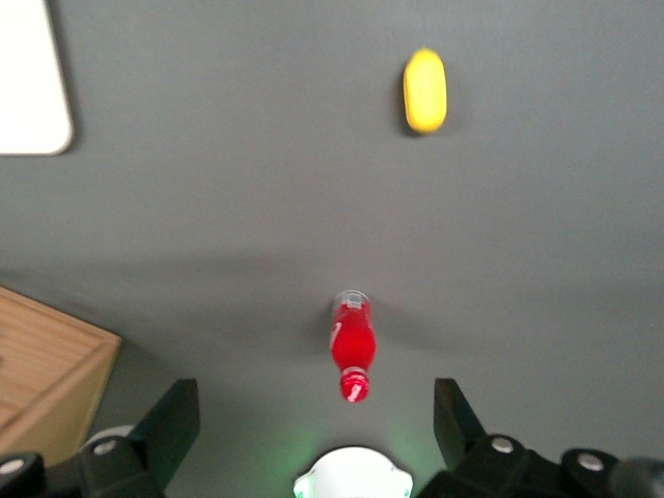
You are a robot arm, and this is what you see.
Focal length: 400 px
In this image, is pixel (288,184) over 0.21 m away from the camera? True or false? True.
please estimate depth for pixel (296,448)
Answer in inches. 24.4 in.
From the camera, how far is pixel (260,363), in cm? 57.4 cm.
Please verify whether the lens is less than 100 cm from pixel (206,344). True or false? True.
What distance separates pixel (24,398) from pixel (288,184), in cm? 36.8 cm.
